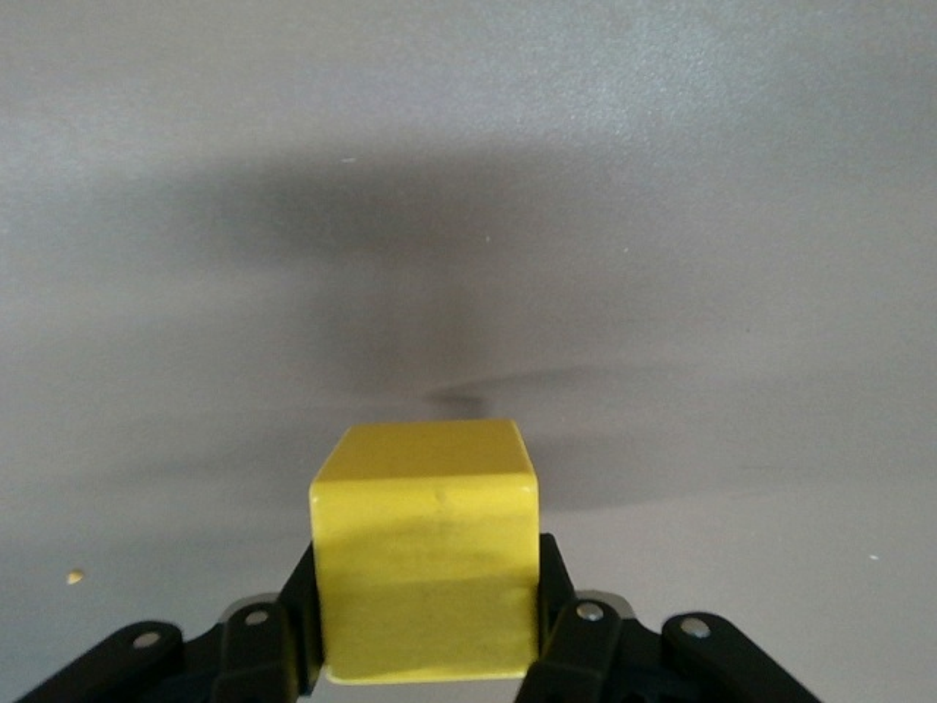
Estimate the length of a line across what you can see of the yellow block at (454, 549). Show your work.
True size ≈ 5.1 cm
Edges: (314, 556), (538, 546)
Apparent size = √((538 − 314)² + (556 − 546)²) = 224 px
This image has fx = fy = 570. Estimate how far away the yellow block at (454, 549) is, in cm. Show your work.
Distance from the camera = focal length × true size / apparent size = 570 × 5.1 / 224 = 13.0 cm
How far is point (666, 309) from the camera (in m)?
0.18
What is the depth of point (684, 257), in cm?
17.1
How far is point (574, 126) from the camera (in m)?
0.16
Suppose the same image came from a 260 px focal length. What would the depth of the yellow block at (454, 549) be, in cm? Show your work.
Distance from the camera = focal length × true size / apparent size = 260 × 5.1 / 224 = 5.9 cm
